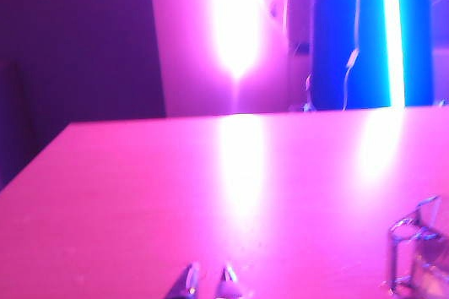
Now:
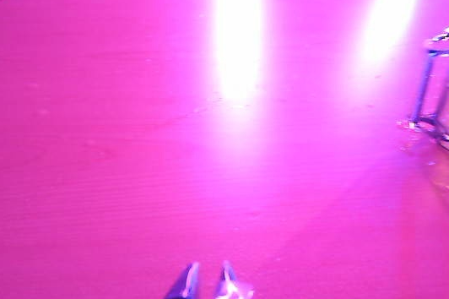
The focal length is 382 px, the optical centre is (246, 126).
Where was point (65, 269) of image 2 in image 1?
out of view
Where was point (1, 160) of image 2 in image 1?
out of view
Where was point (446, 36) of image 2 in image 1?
[407, 221]
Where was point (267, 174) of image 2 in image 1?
out of view
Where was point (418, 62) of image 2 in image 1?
[397, 215]
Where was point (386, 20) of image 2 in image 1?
[368, 171]
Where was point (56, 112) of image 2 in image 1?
[88, 280]
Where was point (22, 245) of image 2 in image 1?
out of view
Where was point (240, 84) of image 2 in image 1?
[246, 243]
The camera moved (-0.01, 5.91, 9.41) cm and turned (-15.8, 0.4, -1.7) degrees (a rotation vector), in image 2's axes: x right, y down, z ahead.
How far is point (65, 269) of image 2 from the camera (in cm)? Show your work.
Match in image 1: out of view, so can't triangulate
Depth ~ 24.1 cm
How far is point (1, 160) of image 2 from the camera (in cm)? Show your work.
Match in image 1: out of view, so can't triangulate
Depth ~ 32.4 cm
